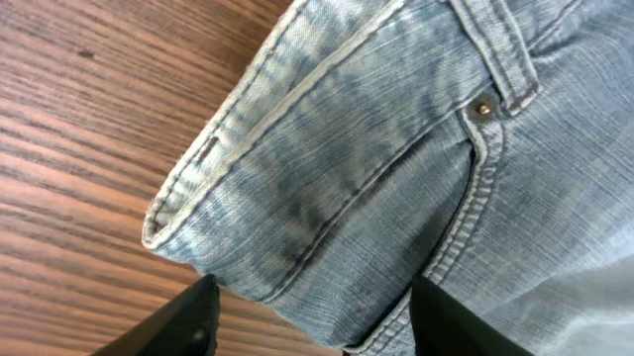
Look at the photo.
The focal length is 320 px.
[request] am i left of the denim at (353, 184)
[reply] Yes
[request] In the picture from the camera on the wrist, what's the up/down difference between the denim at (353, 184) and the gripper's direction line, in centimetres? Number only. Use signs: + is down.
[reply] -2.7
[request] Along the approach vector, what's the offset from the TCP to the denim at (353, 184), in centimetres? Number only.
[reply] 1.8
